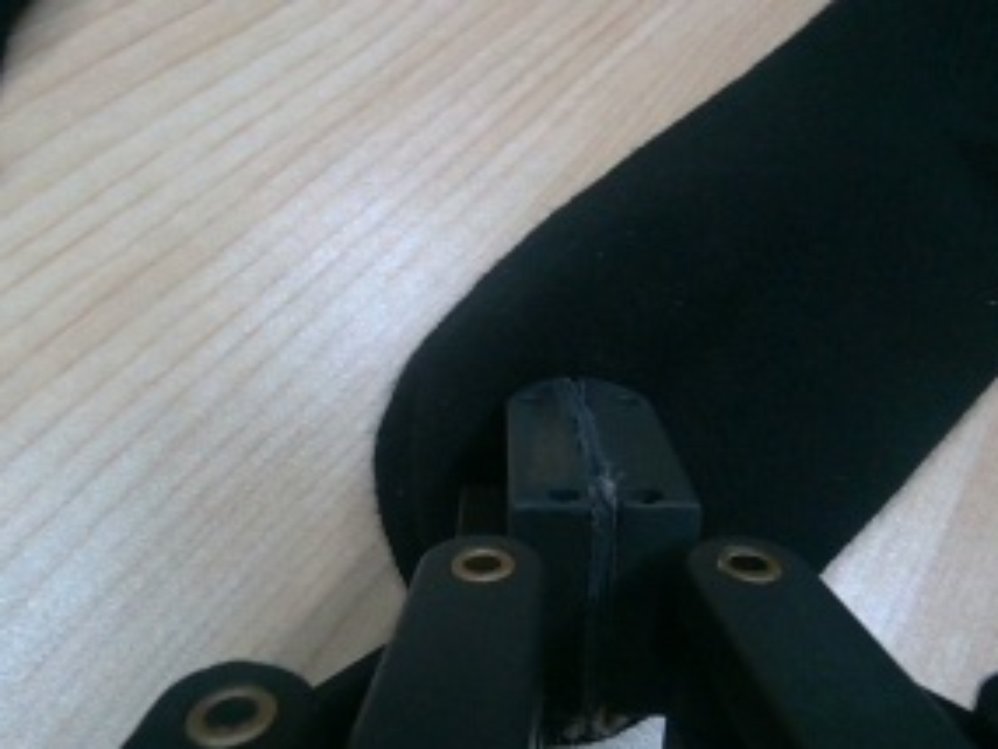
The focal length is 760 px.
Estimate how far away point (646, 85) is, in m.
0.159
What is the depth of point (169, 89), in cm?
13.7
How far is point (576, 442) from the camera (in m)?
0.087
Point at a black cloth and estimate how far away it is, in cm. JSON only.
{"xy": [807, 271], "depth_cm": 13.4}
